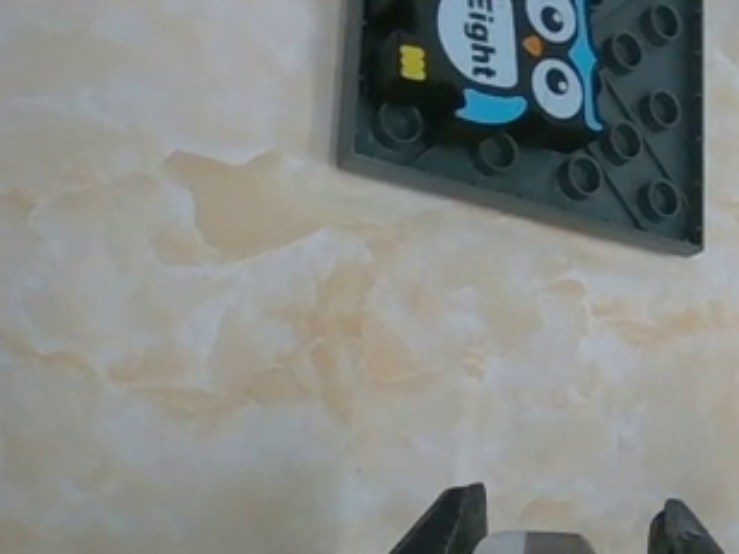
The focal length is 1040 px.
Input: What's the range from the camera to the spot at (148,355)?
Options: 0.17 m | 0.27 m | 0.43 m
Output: 0.27 m
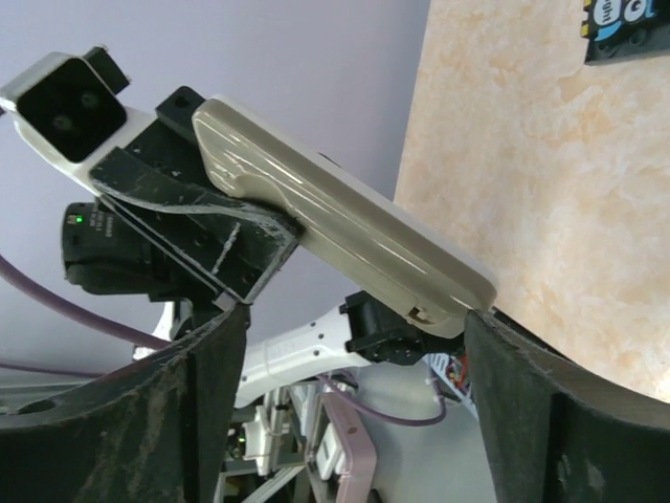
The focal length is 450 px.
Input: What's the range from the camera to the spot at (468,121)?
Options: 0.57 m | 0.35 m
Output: 0.57 m
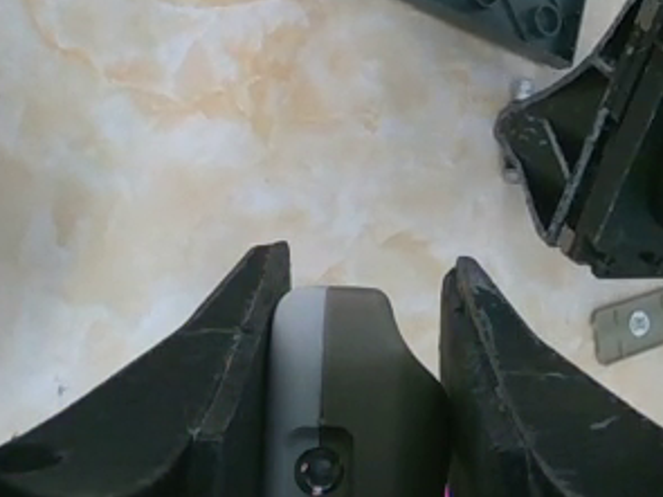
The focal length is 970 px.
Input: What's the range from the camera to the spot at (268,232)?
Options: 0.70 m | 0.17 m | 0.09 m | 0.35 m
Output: 0.35 m
